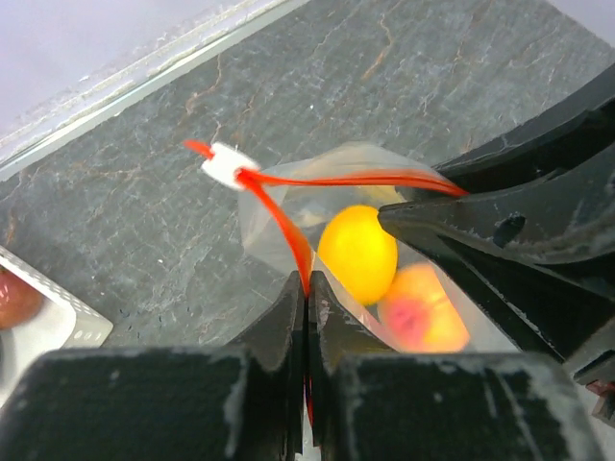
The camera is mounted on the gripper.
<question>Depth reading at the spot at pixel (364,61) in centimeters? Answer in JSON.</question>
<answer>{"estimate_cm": 51.0}</answer>
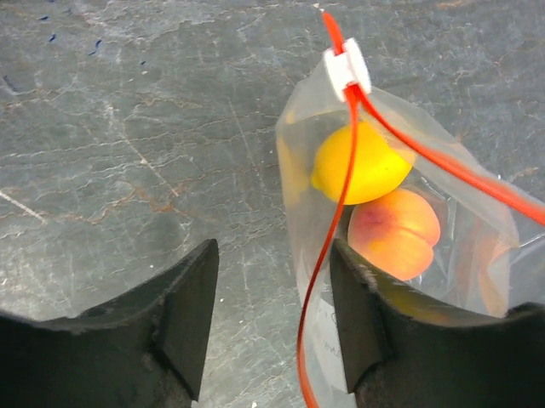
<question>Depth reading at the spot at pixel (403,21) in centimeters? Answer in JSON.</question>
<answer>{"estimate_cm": 38.0}</answer>
